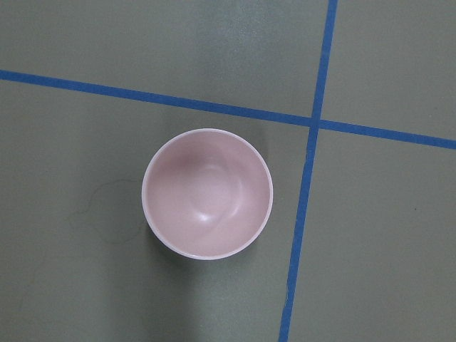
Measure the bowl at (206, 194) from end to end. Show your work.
Physical size: about 12.1 cm
Edge pixels: (207, 128), (207, 259)
Apparent size = 259 - 128 = 131 px
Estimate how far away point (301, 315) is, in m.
0.36
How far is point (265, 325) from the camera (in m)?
0.36
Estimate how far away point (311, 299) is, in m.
0.36
